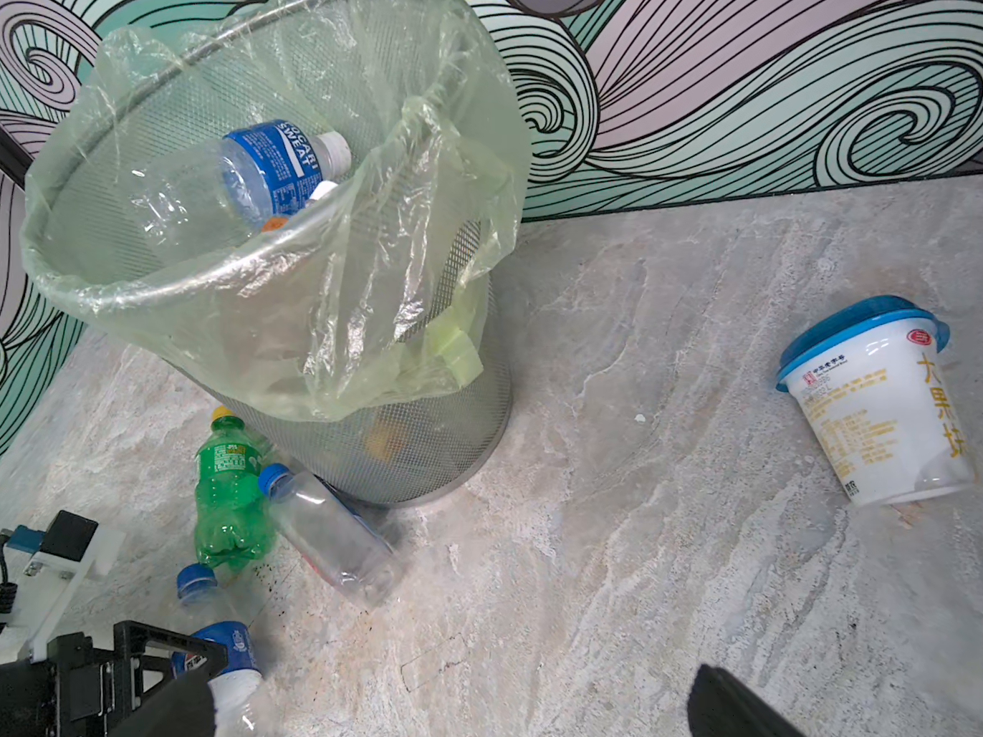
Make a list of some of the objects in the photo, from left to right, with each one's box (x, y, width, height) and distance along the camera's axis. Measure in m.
green plastic bottle: [194, 407, 81, 176]; 0.421 m
white paper cup: [778, 297, 198, 209]; 0.311 m

